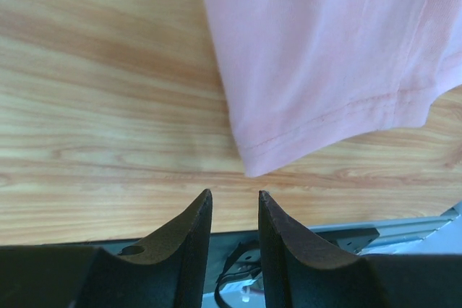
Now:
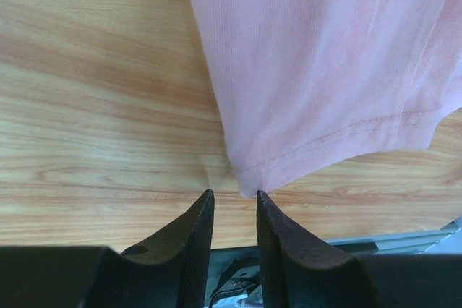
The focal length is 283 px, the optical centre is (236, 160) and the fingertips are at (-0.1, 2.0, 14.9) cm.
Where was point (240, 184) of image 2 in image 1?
[244, 164]
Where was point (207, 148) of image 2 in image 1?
[213, 128]
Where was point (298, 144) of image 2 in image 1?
[299, 122]
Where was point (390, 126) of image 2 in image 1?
[386, 105]
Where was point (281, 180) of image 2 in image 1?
[283, 159]
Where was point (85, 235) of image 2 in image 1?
[97, 215]
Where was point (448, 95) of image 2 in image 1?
[442, 74]
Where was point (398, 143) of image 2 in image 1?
[395, 122]
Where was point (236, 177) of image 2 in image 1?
[240, 157]
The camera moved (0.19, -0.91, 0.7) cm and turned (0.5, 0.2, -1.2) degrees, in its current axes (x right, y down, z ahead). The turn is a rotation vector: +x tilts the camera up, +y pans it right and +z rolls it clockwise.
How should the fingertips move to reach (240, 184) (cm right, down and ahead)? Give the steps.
Match in image 1: (244, 164)
Lens distortion: small
With the camera's turn undone = (244, 164) rotated by (-0.5, -0.2, 1.2) degrees = (243, 167)
Shift in y = 167 - 184 = -17 px
Pixels from centre = 167 - 160 = 7 px
Depth = (focal length * move down - pixels from centre * move ahead) / shift = (283 * (-0.91) - 7 * 0.7) / (-17) = (-257.53 - 4.9) / (-17) = -262.43 / (-17) = 15.4 cm
Right of the camera = (x - centre x) * depth / focal length = (240 - 236) * 15.4 / 283 = 0.2 cm
Down from the camera = (y - centre y) * depth / focal length = (184 - 160) * 15.4 / 283 = 1.3 cm
Offset = (right, down, depth) - fingertips = (0.2, 1.3, 15.4) - (-0.1, 2.0, 14.9) = (0.3, -0.7, 0.5) cm
Between the fingers? maybe
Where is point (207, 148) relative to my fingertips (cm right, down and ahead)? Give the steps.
Match in image 1: (213, 128)
Lens distortion: small
With the camera's turn undone = (213, 128) rotated by (-0.5, -0.2, 1.2) degrees = (213, 130)
Shift in y = 130 - 148 = -18 px
Pixels from centre = 130 - 160 = -30 px
Depth = (focal length * move down - pixels from centre * move ahead) / shift = (283 * (-0.91) - (-30) * 0.7) / (-18) = (-257.53 - (-21)) / (-18) = -236.53 / (-18) = 13.1 cm
Right of the camera = (x - centre x) * depth / focal length = (207 - 236) * 13.1 / 283 = -1.3 cm
Down from the camera = (y - centre y) * depth / focal length = (148 - 160) * 13.1 / 283 = -0.6 cm
Offset = (right, down, depth) - fingertips = (-1.3, -0.6, 13.1) - (-0.1, 2.0, 14.9) = (-1.2, -2.6, -1.8) cm
Between the fingers? no
